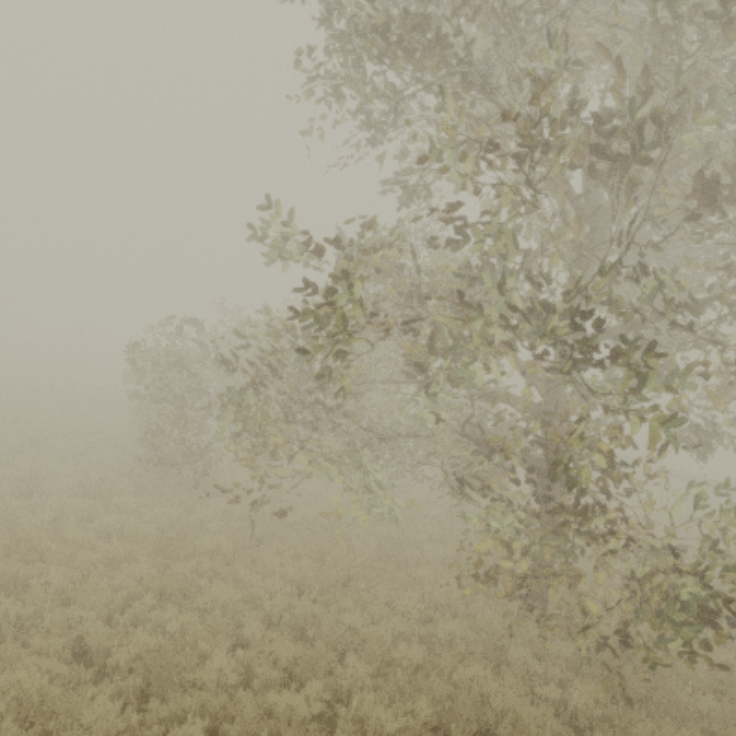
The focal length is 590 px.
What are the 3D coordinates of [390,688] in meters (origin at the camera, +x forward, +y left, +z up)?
(7.74, -0.28, -4.32)

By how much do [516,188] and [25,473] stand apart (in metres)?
12.4

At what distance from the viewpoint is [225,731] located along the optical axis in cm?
648

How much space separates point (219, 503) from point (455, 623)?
7048 millimetres

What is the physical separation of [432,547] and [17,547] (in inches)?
324

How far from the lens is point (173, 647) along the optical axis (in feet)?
23.2

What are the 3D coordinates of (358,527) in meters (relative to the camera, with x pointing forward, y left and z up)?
(14.56, 0.27, -4.02)

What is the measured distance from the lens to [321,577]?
10408 mm

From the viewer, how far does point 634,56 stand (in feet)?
22.8

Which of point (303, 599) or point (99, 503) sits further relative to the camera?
point (99, 503)

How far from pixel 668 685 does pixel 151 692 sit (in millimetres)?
7081

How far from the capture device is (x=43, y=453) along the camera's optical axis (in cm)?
1651

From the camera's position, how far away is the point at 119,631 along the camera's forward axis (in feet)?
25.7

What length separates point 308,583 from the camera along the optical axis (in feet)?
33.8

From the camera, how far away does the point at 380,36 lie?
6.25 meters

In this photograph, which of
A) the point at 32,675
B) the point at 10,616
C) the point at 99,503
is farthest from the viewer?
the point at 99,503

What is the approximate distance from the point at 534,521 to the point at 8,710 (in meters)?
6.41

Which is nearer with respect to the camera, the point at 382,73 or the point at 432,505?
the point at 382,73

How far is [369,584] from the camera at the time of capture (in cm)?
1119

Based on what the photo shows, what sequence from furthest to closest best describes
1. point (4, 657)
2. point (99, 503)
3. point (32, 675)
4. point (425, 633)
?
point (99, 503), point (425, 633), point (4, 657), point (32, 675)

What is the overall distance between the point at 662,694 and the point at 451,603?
3561mm

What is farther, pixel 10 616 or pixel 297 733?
pixel 10 616

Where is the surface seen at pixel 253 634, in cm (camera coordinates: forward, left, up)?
(825, 167, -385)
